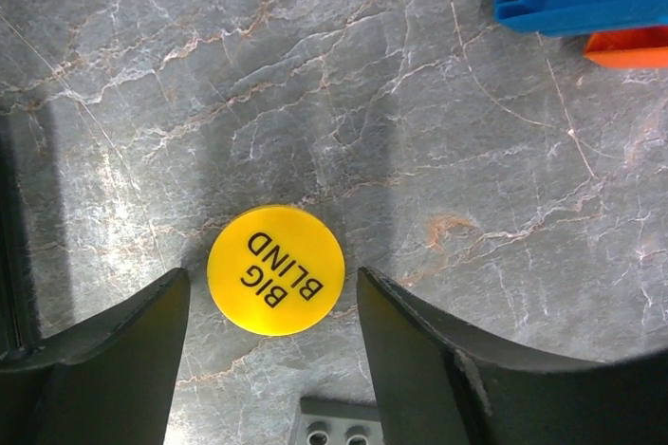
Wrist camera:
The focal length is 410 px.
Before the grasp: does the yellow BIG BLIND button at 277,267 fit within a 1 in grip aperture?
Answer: Nope.
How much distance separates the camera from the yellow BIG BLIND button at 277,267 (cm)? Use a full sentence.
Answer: The camera sees the yellow BIG BLIND button at 277,267 at a depth of 14.8 cm.
